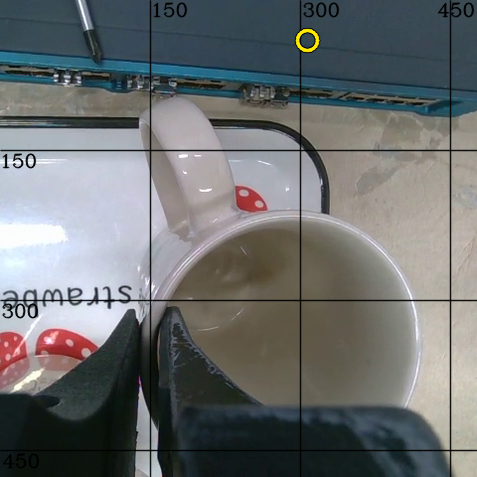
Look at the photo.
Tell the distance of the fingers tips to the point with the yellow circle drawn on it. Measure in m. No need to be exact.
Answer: I'd put it at 0.17 metres.
